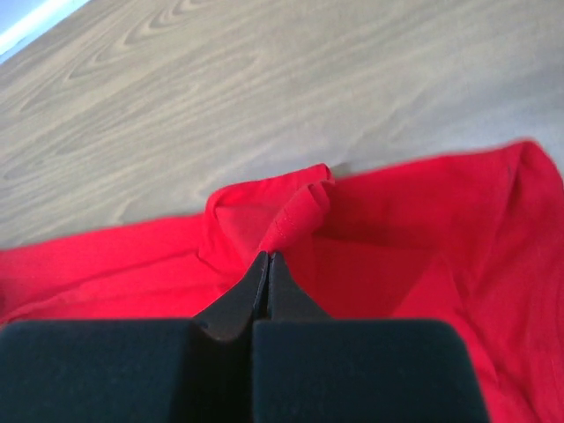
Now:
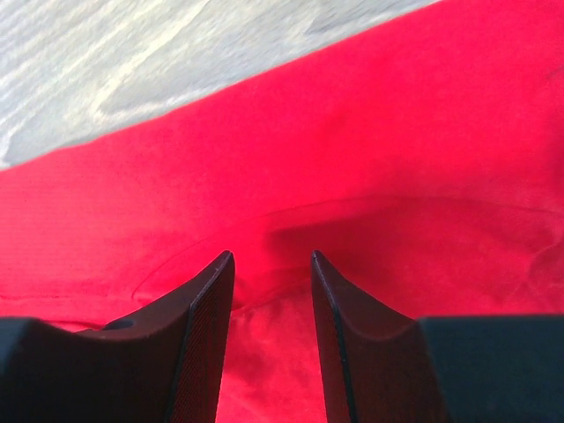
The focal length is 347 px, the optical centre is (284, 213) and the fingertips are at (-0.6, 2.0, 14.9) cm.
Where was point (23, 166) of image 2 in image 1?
[136, 224]
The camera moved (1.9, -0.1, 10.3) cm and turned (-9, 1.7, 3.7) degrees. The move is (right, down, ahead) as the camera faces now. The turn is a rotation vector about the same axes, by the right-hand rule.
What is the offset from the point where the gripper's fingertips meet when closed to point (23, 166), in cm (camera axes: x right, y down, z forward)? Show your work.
Match in image 1: (136, 224)
Lens distortion: small
Without the rotation = (136, 224) rotated by (9, -1.7, -3.7) degrees = (122, 179)
Parallax in x = 122 - 23 = 99 px
Pixels from centre = 122 - 284 = -162 px
Depth = (focal length * move right - pixels from centre * move ahead) / parallax = (347 * 1.9 - (-162) * 10.3) / 99 = (659.3 - (-1668.6)) / 99 = 2327.9 / 99 = 23.5 cm
Right of the camera ~ -18.0 cm
Down from the camera ~ -3.3 cm
Offset = (right, down, depth) - fingertips = (-18.0, -3.3, 23.5) - (-0.6, 2.0, 14.9) = (-17.4, -5.3, 8.6) cm
If I closed now, would that point be between the fingertips? no
